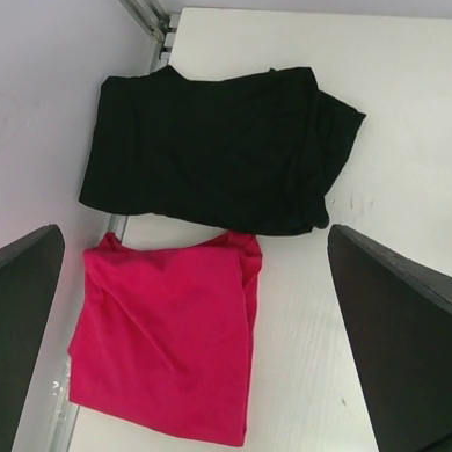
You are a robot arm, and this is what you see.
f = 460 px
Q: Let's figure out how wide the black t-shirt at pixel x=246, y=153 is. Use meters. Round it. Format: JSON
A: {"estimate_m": 0.17}
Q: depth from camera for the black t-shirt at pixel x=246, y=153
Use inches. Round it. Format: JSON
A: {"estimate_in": 20}
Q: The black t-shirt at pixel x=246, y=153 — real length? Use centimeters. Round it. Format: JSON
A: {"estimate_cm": 30}
